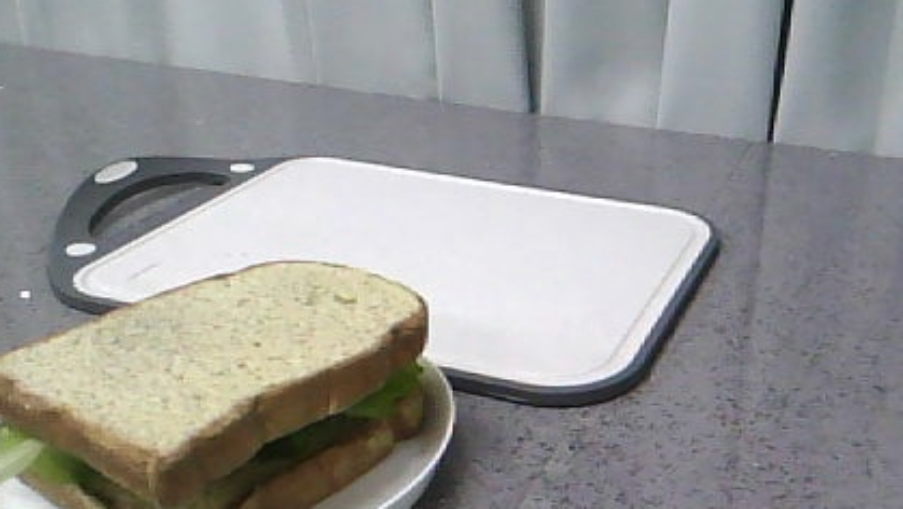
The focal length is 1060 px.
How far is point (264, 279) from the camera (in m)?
0.440
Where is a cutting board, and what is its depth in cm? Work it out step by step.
Position in the image: (554, 294)
Edges: (56, 225), (674, 316)
Size in pixels = sqrt((674 - 56)**2 + (316 - 225)**2) = 625 px
Real size ~ 35.9 cm
Depth = focal length * real size / size in pixels = 1060 * 35.9 / 625 = 60.9 cm
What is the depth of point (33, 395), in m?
0.356
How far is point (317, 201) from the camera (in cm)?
67.0
